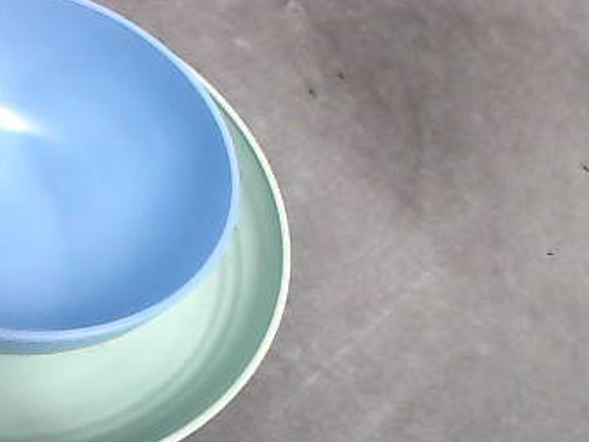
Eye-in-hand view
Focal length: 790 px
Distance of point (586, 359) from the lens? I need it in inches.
15.6 in.
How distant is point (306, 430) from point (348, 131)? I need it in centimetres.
16.2 cm.
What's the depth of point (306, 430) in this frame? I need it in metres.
0.315 m.
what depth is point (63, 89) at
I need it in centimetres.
31.2 cm.
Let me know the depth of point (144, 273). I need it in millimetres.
294 mm.
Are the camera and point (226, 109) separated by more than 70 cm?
No.
